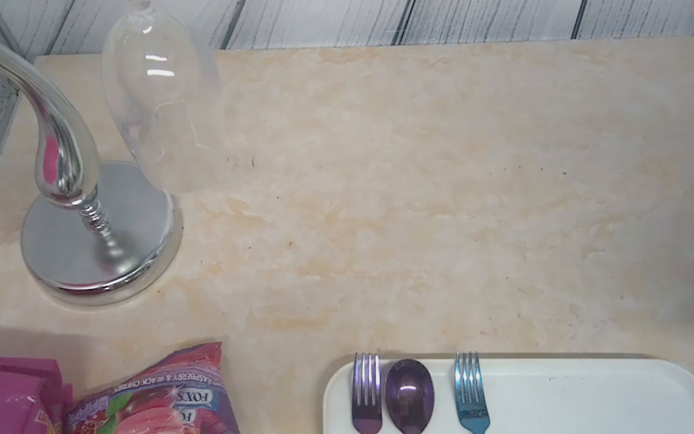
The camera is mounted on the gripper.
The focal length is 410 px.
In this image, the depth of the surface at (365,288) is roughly 0.377 m.
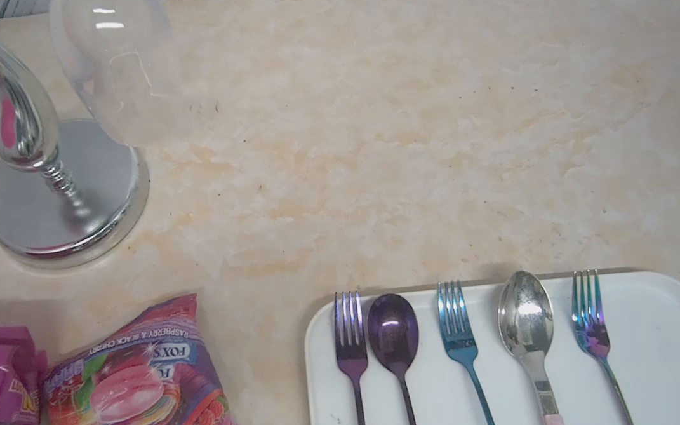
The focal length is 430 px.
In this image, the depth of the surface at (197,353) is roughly 0.289 m.
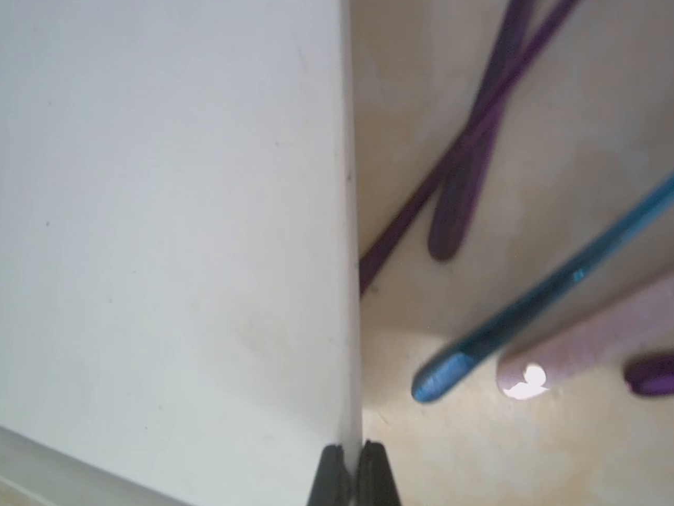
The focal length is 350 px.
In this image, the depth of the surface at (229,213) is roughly 0.116 m.
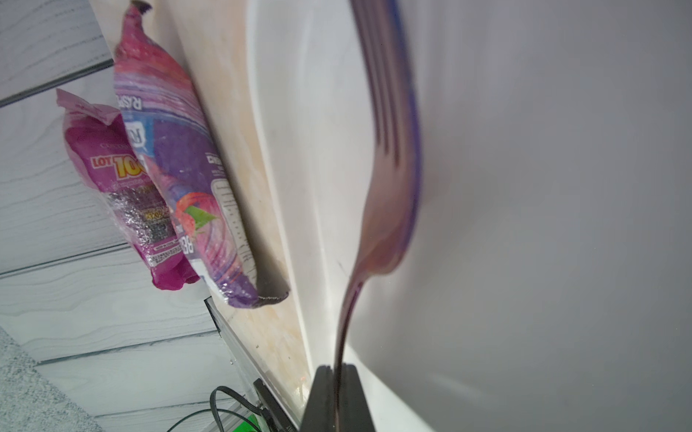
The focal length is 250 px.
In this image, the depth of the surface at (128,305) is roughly 0.365 m.
